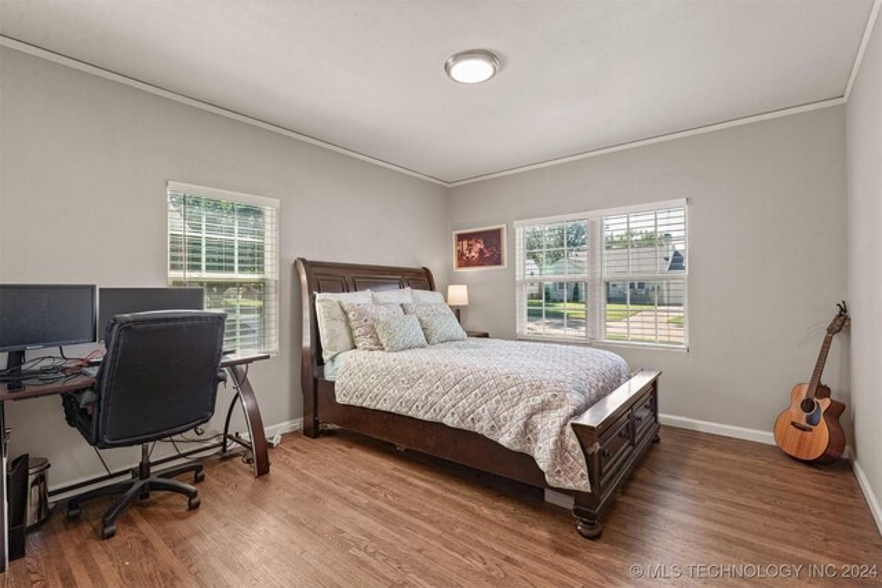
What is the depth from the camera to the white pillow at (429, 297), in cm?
423.8
